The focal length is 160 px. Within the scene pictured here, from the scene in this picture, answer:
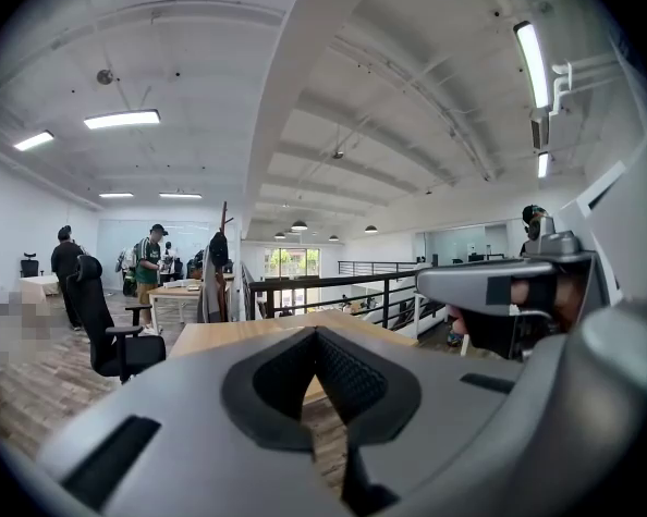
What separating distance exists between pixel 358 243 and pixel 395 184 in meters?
3.01

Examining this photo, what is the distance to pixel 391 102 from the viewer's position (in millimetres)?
1873

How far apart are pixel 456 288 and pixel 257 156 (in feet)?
5.35

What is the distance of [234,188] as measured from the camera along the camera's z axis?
15.442 feet

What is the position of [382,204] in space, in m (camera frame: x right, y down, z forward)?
(2.480, -2.227, 6.366)

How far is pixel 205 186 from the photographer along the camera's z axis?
416.4 centimetres

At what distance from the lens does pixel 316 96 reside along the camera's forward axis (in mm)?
1800

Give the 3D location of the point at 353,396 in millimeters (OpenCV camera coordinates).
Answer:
(16, 69, 68)

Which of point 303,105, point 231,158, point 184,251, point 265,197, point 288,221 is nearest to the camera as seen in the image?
point 303,105

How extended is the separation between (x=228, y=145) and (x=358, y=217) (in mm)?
5916

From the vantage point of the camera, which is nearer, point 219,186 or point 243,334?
point 243,334

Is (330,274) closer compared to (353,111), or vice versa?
(353,111)

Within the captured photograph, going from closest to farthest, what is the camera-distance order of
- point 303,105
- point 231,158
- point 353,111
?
point 303,105, point 353,111, point 231,158

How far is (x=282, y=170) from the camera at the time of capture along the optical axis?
4.12 m

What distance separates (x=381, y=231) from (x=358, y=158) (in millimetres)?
3569

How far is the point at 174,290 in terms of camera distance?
5.373 ft

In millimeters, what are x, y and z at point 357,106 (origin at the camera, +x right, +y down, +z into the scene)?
(606, -2463, 2010)

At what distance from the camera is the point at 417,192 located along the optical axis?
5.40 metres

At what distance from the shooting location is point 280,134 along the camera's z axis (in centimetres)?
99.7

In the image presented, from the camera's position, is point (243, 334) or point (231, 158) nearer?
point (243, 334)

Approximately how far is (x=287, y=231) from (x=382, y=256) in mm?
4084

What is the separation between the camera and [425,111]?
5.798ft

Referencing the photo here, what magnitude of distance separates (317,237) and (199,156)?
5.30 meters
